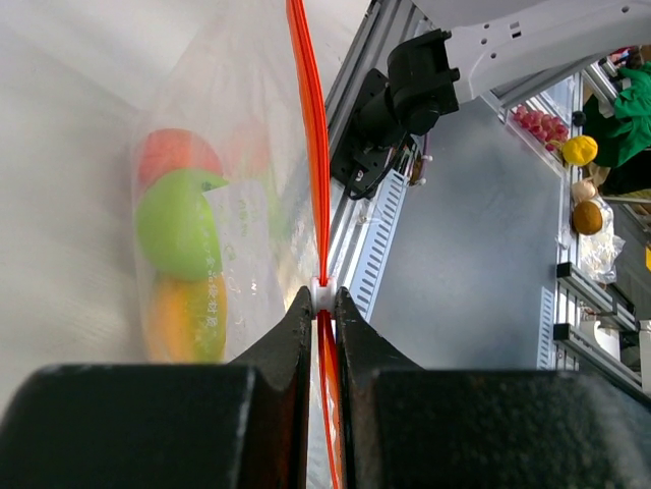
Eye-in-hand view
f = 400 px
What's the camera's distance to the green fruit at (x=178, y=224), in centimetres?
32.1 centimetres
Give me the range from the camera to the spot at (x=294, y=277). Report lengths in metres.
0.429 metres
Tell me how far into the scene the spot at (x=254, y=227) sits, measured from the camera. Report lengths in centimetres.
41.1 centimetres
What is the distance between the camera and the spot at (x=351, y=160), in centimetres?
49.8 centimetres
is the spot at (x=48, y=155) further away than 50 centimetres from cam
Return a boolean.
false
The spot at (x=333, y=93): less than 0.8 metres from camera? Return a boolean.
true
